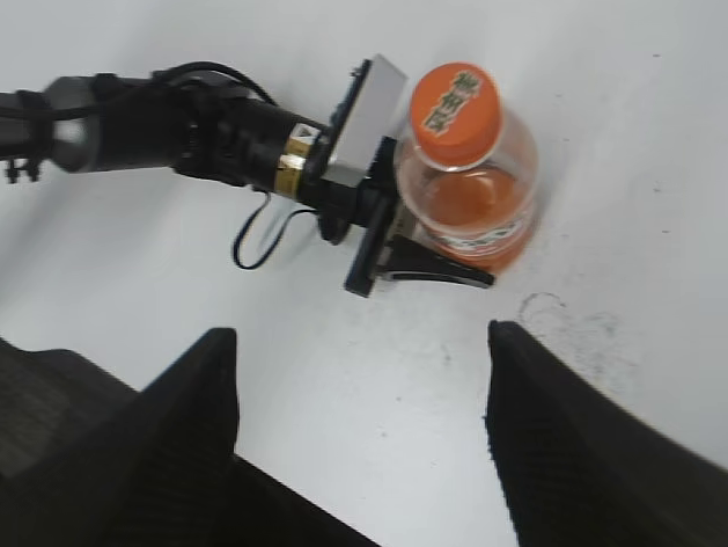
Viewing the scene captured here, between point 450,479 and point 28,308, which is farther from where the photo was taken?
point 28,308

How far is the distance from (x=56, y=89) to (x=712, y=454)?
0.450 m

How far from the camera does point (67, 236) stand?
50.9cm

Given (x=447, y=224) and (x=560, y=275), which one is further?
(x=560, y=275)

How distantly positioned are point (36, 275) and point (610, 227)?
0.479 m

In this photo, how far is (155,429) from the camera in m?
0.082

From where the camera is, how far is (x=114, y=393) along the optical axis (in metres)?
0.478

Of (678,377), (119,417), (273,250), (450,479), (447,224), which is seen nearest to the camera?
(119,417)

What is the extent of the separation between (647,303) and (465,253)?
6.07 inches

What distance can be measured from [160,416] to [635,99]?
1.301 feet

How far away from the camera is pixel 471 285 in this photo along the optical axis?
0.391 m

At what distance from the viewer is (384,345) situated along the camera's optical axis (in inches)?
16.49

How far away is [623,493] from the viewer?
0.065 meters

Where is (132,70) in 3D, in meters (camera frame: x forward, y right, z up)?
(0.508, -0.207, 0.182)

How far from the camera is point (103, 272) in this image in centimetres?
49.4

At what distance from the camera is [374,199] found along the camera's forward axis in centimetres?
35.7

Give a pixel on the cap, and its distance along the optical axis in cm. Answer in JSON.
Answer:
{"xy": [457, 108], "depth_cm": 17.6}

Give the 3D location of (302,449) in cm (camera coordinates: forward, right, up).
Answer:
(42.9, -4.6, -13.0)

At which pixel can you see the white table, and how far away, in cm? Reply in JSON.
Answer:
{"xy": [360, 440], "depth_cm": 41.8}
